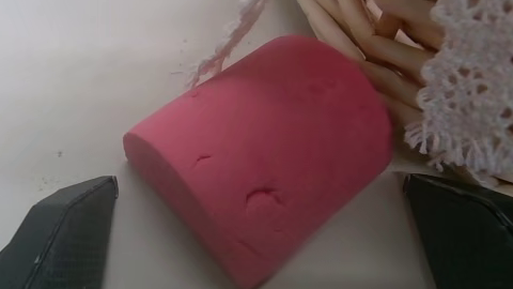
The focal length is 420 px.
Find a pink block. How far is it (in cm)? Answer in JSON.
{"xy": [267, 158], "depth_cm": 8.2}
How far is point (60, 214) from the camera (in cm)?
7.1
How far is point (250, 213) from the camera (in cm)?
8.0
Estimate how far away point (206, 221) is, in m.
0.081
